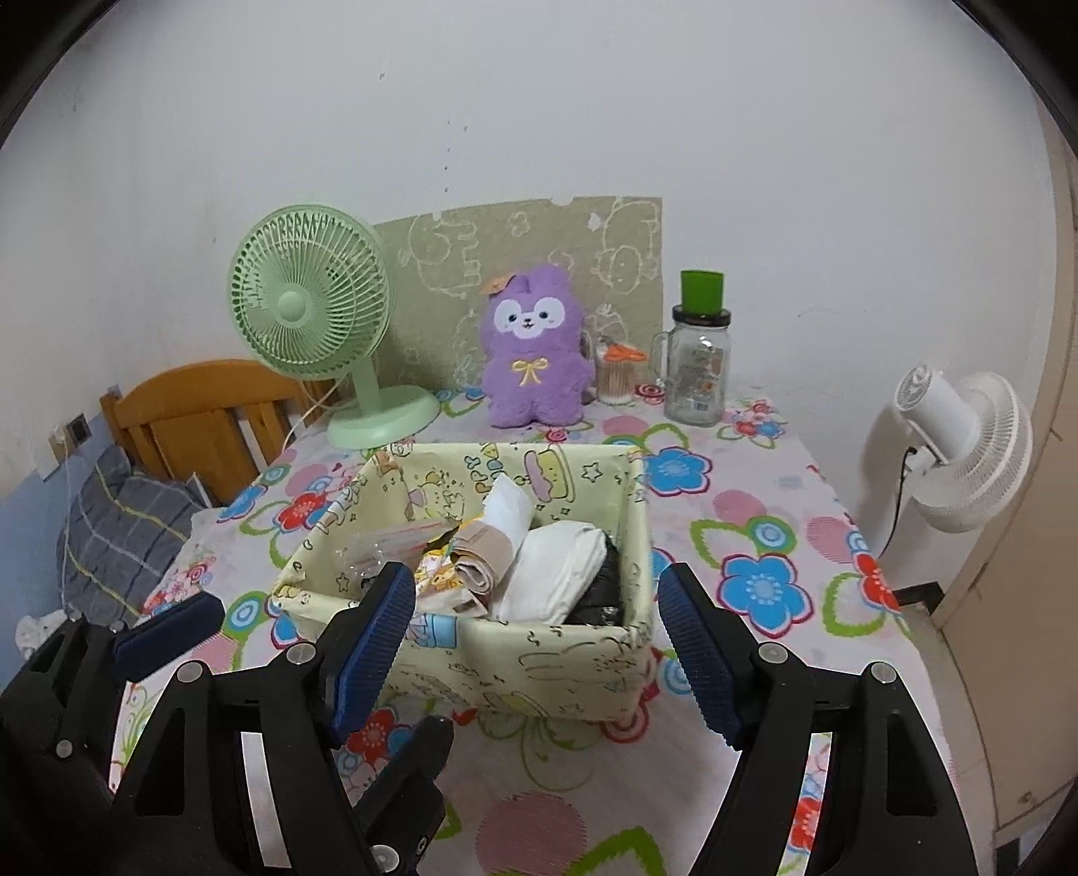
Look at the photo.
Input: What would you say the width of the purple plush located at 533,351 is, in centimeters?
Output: ~12.3 cm
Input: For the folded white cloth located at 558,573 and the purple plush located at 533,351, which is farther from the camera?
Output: The purple plush
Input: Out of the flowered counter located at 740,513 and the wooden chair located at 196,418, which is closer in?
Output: The flowered counter
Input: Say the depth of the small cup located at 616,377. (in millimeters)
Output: ~536 mm
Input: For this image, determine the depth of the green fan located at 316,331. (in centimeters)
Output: ~39.6 cm
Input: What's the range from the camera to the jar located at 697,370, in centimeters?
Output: ~45.4 cm
